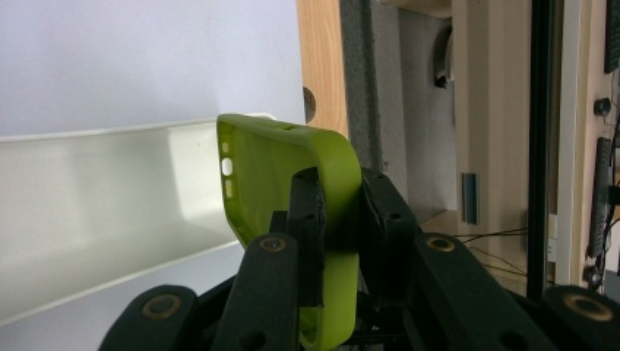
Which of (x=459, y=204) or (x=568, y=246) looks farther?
(x=459, y=204)

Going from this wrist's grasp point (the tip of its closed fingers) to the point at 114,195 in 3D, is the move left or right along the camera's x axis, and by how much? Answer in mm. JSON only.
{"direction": "left", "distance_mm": 175}

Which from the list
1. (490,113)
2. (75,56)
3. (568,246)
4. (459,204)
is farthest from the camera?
(459,204)

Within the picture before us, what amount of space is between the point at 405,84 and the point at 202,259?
1.558 metres

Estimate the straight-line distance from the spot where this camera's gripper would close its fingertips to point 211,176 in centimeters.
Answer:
23.8

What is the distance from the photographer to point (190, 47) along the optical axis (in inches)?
11.99

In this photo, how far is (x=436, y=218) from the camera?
5.999ft

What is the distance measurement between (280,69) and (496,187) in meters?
1.152

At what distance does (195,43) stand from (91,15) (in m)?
0.084

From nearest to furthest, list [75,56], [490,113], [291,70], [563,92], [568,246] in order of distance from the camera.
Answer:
1. [75,56]
2. [291,70]
3. [563,92]
4. [568,246]
5. [490,113]

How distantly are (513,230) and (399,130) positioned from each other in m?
0.697

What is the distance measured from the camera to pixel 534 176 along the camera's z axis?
82.7cm

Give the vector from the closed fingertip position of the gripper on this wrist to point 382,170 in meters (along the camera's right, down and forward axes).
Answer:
(0.351, -0.030, 1.456)

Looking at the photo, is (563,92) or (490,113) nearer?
(563,92)

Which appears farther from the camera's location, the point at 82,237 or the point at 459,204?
the point at 459,204

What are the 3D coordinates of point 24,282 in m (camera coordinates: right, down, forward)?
(-0.211, 0.080, 0.234)

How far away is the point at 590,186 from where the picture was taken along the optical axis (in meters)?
1.097

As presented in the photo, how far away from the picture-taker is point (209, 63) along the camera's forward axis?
31.8 cm

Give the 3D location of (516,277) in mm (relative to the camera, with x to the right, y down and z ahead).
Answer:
(788, 388, 1196)

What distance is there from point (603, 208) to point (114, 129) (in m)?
1.580

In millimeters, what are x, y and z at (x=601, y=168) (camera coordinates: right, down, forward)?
(1055, -22, 1138)

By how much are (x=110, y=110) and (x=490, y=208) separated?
1338 millimetres

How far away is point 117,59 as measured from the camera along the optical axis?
0.265m

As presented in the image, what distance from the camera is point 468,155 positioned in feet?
4.227

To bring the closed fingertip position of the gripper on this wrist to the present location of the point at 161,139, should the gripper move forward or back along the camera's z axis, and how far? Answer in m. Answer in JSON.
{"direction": "forward", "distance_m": 0.178}

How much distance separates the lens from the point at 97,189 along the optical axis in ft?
0.856

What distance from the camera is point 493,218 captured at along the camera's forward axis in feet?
4.090
